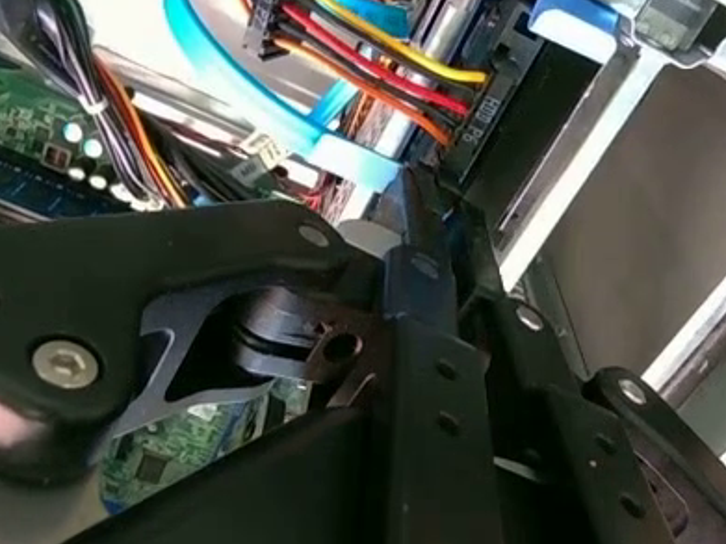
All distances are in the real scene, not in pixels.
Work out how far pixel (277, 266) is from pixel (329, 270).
9 mm.
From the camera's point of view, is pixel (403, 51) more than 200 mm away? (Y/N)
N.
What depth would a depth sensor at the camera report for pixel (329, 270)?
109 mm.
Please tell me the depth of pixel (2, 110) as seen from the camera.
307 mm.
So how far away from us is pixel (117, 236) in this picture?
92 mm.
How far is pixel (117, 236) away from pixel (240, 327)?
24 mm.
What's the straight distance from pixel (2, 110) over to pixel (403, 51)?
228 mm.
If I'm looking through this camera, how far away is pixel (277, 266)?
103 mm.
